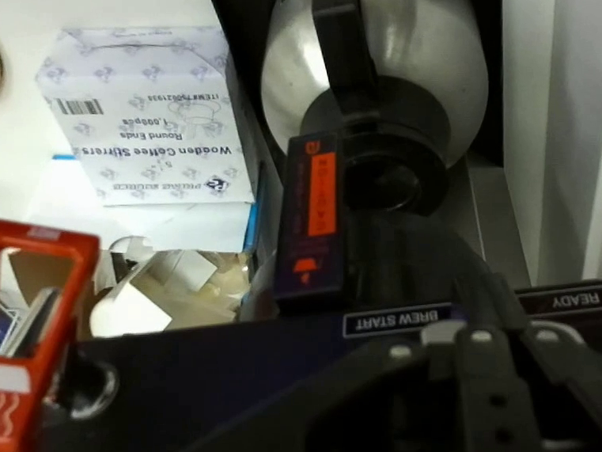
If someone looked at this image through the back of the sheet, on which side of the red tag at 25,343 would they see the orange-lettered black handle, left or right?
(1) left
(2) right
1
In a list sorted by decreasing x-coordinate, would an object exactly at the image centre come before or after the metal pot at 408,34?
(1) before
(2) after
2
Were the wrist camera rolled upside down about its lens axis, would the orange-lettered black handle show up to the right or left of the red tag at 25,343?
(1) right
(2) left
2
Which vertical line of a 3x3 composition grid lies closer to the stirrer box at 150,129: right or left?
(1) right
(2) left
2
